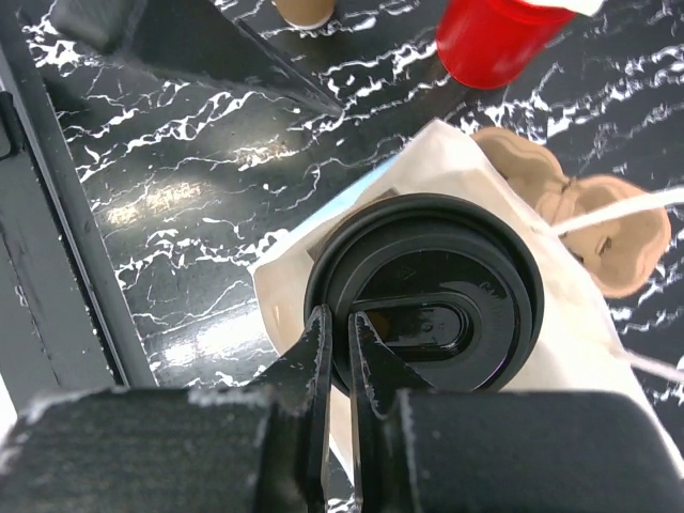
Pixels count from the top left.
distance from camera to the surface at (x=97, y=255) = 475 millimetres.
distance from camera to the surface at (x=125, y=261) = 472 millimetres.
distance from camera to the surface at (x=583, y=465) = 30 millimetres.
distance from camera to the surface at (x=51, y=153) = 471 millimetres.
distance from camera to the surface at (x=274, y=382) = 83 millimetres.
